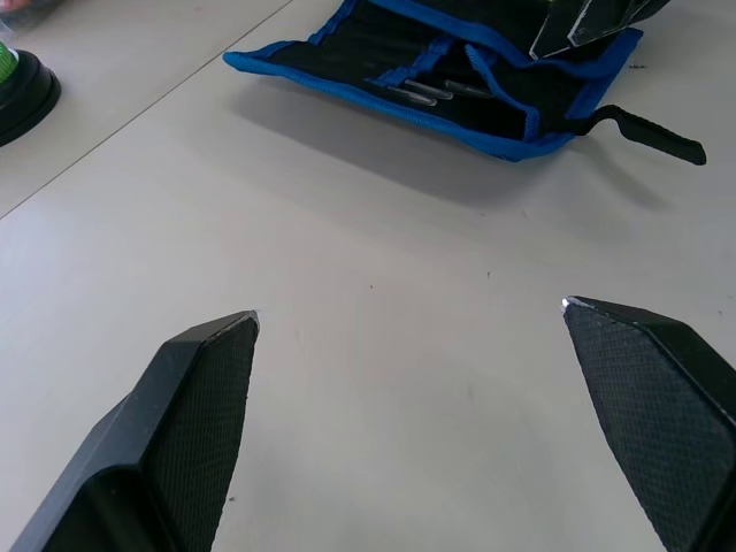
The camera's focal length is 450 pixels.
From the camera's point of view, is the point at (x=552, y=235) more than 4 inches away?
yes
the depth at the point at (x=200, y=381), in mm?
69 millimetres
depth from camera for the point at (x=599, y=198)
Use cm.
19.6 centimetres
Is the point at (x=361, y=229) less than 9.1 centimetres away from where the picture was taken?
no
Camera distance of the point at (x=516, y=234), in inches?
7.5 inches
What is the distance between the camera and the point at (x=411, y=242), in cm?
19.6 centimetres
